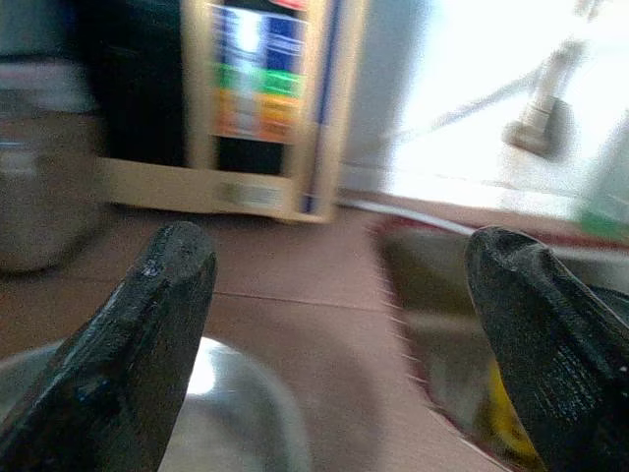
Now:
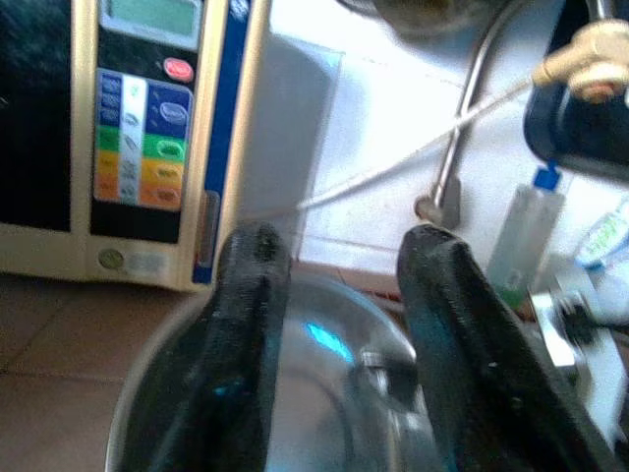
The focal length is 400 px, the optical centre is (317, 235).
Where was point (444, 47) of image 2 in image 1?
out of view
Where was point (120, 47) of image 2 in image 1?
out of view
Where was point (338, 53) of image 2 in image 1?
out of view
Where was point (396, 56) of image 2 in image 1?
out of view
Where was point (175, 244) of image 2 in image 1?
[285, 176]
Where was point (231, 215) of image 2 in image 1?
[336, 147]
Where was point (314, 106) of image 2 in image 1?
[402, 33]
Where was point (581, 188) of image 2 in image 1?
out of view
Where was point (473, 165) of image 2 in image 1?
[573, 88]
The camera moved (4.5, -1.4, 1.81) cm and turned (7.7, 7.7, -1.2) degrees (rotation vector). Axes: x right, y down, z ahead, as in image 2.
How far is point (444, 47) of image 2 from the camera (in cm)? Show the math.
In image 1: out of view, so can't triangulate
Depth by eye ≈ 49.7 cm
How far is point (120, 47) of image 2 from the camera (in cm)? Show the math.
In image 1: out of view, so can't triangulate
Depth by eye ≈ 28.8 cm
